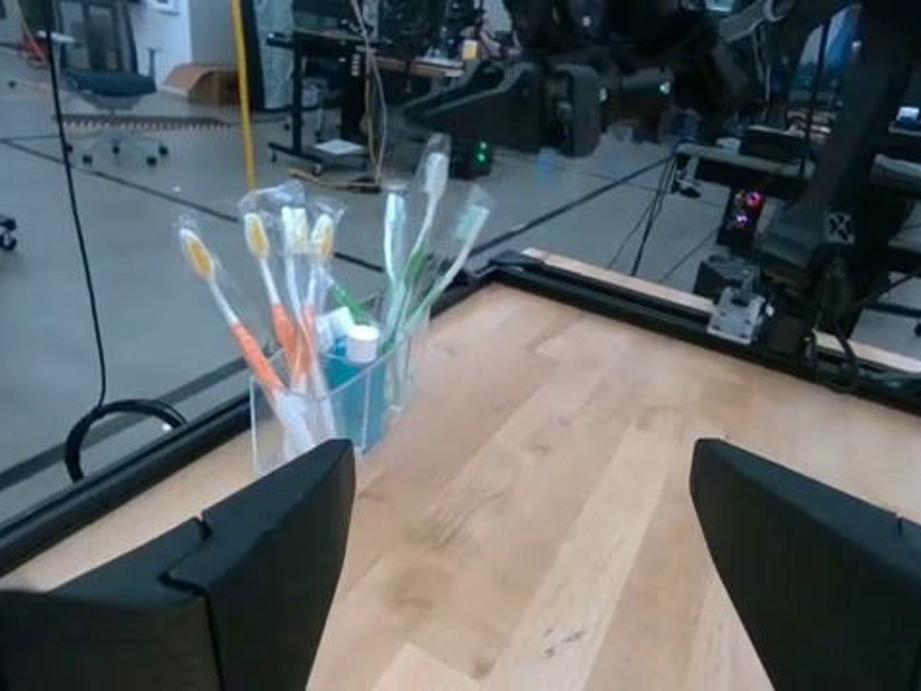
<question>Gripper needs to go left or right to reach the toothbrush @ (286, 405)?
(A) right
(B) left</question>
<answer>B</answer>
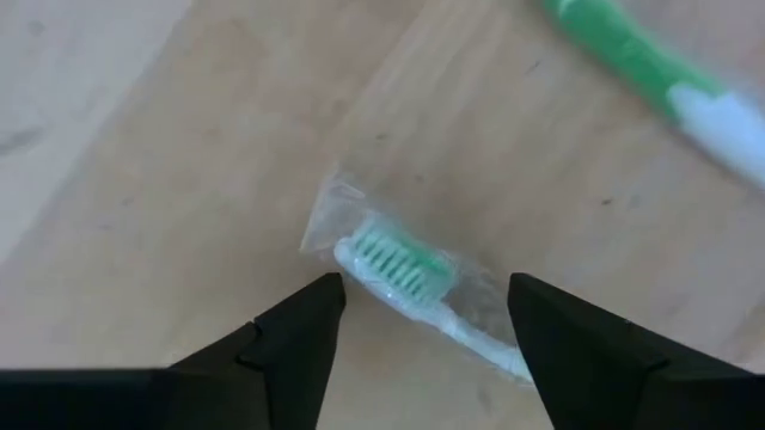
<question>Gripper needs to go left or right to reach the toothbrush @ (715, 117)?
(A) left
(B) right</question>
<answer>B</answer>
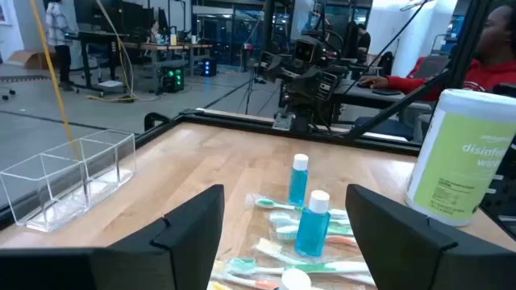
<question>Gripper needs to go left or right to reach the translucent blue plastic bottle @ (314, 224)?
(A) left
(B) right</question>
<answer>B</answer>
